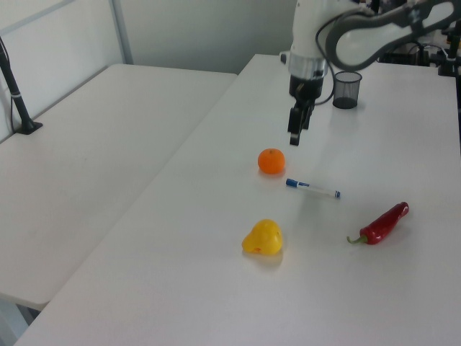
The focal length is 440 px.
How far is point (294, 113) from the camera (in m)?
0.977
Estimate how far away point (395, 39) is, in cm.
79.4
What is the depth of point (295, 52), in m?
0.943
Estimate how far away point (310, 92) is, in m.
0.975
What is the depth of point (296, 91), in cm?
98.4
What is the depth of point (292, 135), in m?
1.022
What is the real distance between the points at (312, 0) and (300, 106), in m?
0.230
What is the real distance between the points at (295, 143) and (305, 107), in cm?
8.6
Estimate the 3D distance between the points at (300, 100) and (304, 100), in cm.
0.8
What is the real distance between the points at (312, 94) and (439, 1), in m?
0.309
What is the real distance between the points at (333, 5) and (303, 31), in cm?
7.4
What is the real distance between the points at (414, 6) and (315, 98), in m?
0.285
